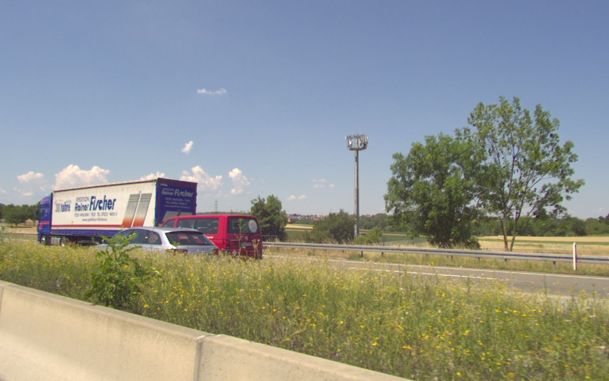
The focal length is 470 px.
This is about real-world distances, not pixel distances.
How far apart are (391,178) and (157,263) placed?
24044mm

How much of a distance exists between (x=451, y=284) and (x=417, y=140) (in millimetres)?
14601

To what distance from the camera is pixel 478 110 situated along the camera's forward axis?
82.2 feet

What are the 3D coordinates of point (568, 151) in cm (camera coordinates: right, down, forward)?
(1293, -185, 2326)

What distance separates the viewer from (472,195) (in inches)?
1054

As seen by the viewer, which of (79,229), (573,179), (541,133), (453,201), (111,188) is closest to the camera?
(573,179)

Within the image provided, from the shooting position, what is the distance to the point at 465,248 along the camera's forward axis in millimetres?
22972

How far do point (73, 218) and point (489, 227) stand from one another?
25843 millimetres

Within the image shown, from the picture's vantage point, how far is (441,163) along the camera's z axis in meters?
26.3

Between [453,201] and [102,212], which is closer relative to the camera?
[453,201]

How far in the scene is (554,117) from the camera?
22955 mm

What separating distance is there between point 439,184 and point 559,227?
640 centimetres

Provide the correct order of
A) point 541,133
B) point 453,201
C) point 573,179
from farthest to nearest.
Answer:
1. point 453,201
2. point 541,133
3. point 573,179

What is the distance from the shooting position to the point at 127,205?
2641 centimetres

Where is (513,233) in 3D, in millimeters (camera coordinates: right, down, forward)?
(10837, 2156, 24387)

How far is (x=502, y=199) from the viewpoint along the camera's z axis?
80.8ft

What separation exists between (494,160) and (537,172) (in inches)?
147

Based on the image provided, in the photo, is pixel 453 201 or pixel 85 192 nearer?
pixel 453 201

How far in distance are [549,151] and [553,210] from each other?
2.92 meters

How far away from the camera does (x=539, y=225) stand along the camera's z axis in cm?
2291

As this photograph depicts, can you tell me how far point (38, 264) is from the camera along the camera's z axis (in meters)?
7.20

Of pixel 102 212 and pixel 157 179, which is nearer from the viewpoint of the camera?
pixel 157 179

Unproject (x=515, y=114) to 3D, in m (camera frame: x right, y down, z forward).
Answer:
(10.72, -3.72, 24.15)
